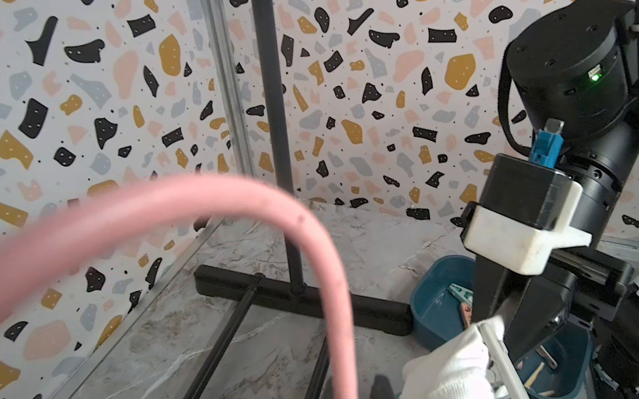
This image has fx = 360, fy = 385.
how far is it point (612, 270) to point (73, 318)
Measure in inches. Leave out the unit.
26.7
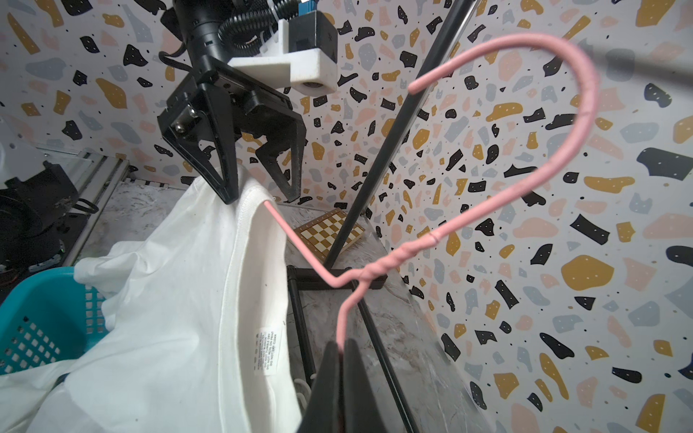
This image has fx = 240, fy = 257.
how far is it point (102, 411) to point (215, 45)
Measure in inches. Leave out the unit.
11.7
